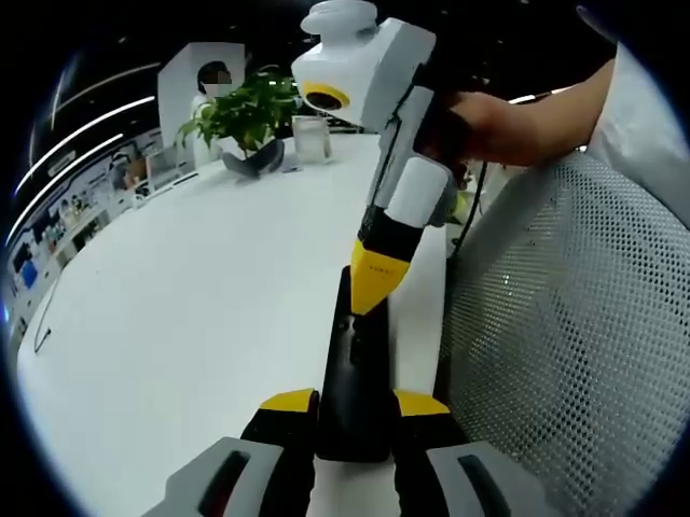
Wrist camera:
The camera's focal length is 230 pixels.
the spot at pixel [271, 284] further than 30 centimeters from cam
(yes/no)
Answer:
No
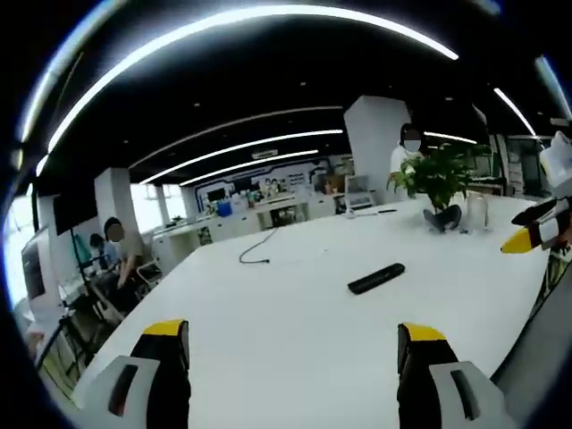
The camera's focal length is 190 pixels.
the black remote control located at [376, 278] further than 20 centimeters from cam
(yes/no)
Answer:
Yes
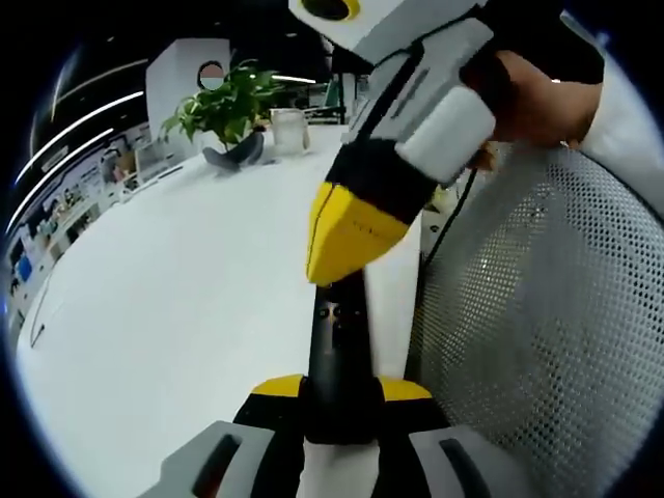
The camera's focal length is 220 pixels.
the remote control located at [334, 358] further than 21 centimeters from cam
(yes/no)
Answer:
No
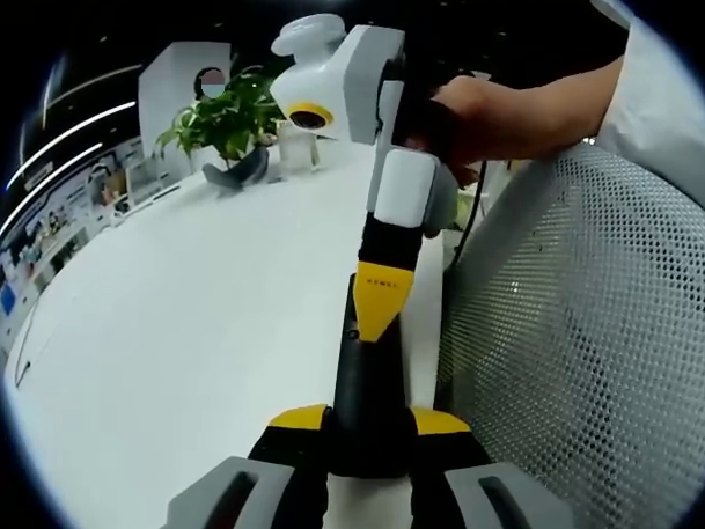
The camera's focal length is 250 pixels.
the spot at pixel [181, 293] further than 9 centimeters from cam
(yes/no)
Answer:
Yes
